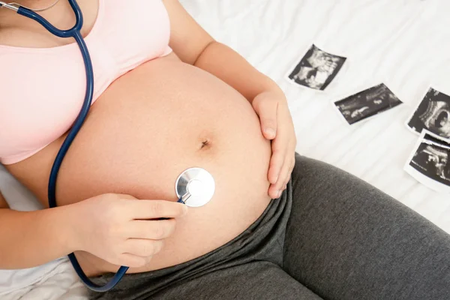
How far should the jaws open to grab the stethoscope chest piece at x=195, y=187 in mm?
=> 43
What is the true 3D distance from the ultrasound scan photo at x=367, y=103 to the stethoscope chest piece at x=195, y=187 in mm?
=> 431
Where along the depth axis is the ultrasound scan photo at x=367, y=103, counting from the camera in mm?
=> 1009
